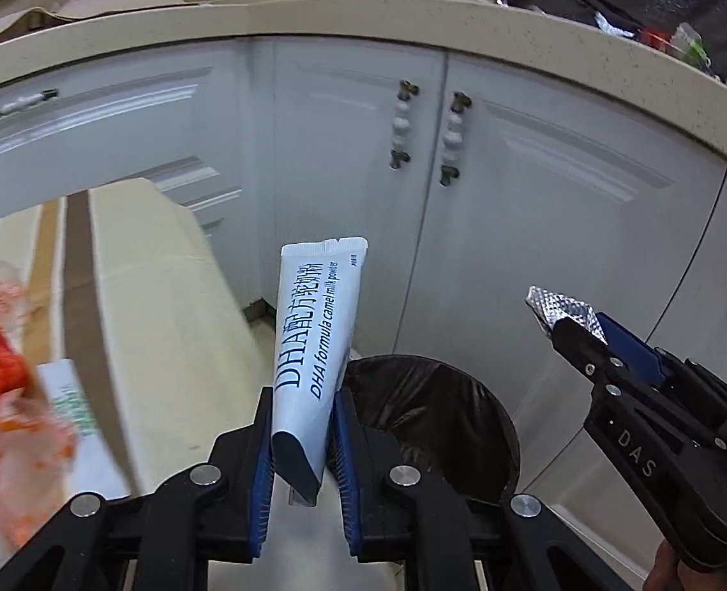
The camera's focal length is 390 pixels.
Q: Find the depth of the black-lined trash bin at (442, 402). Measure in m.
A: Around 0.526 meters.
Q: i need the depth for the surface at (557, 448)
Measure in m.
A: Looks like 0.524 meters.
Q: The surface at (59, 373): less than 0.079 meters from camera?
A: no
